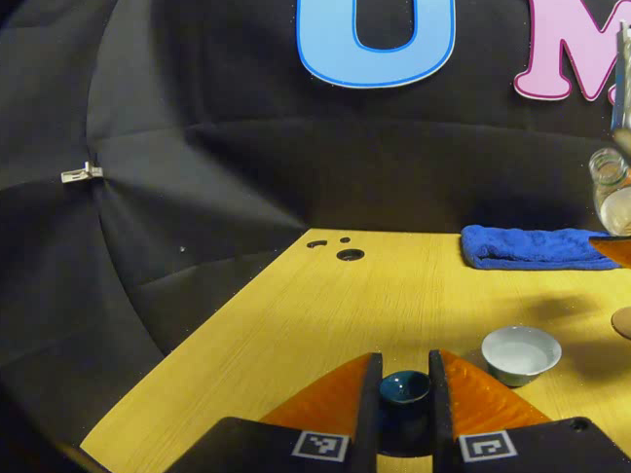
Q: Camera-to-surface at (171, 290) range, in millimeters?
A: 675 millimeters
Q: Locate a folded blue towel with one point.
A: (540, 246)
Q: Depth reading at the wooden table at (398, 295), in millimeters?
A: 458 millimeters
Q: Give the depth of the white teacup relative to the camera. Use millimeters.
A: 247 millimeters
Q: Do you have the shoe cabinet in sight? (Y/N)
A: N
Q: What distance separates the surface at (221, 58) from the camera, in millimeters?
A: 537 millimeters
